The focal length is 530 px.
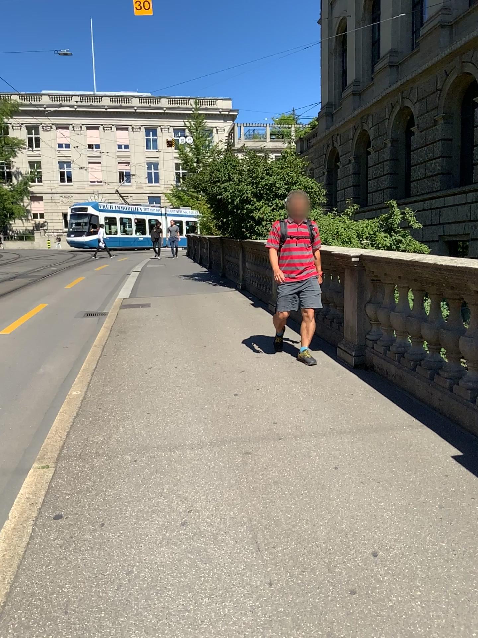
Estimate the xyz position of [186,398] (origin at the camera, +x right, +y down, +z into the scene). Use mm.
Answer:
(-420, 642, 4180)

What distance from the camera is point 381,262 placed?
14.1 ft

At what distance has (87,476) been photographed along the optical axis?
2959mm

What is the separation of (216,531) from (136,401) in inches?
72.9

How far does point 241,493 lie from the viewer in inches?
107

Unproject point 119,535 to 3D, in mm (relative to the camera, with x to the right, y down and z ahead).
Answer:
(-541, 981, 2383)

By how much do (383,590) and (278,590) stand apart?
0.39 meters

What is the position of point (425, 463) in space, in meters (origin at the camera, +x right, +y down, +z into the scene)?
(1.03, 0.81, 2.95)

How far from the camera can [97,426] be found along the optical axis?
3.63 metres

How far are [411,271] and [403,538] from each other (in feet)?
7.24

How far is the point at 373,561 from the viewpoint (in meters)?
2.15

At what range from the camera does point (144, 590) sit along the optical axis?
203 cm

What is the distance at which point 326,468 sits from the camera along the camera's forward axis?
9.69 ft

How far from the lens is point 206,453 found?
3.22 m

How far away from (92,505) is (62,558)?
1.32 ft

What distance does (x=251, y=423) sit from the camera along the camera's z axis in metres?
3.68

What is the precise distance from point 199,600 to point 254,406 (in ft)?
6.83
